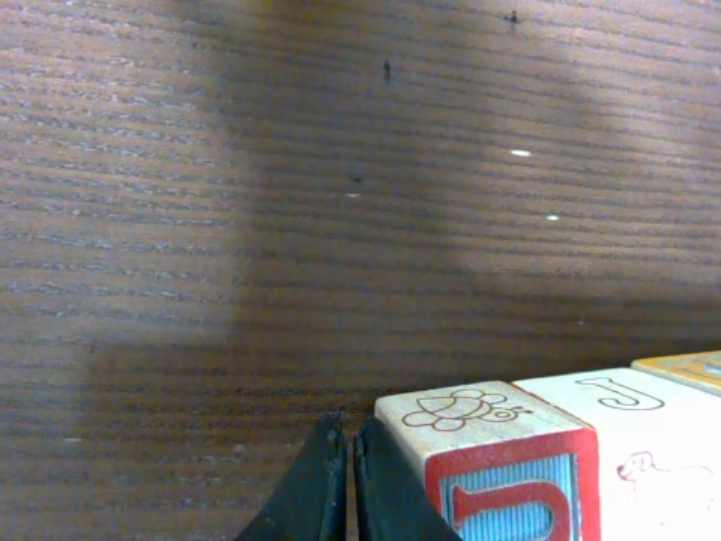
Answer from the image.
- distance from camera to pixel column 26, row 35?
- 96 mm.
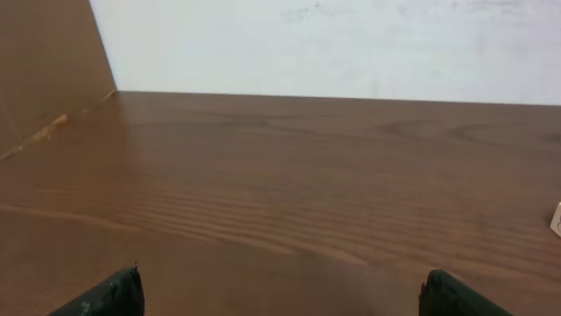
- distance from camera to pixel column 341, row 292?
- 296 mm.
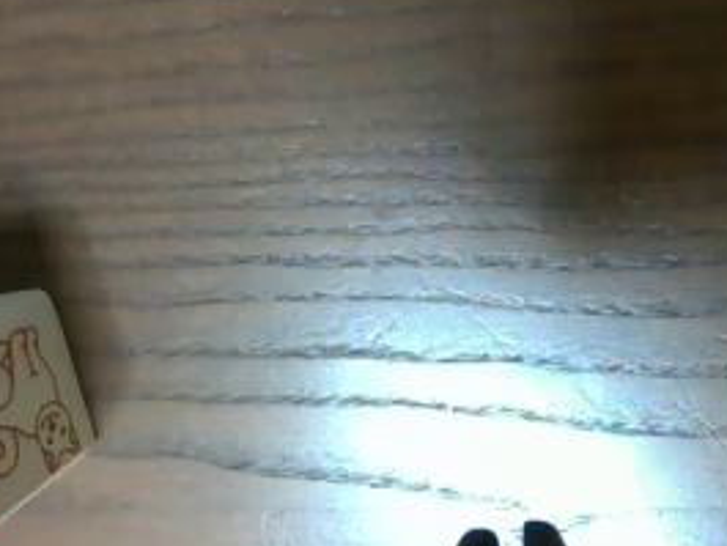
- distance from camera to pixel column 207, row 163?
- 146 mm.
